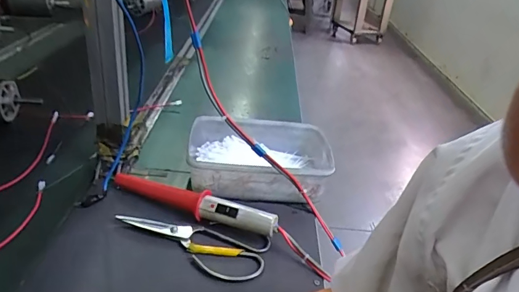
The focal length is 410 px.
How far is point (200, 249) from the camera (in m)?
0.516
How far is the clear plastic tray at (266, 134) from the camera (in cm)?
66.1
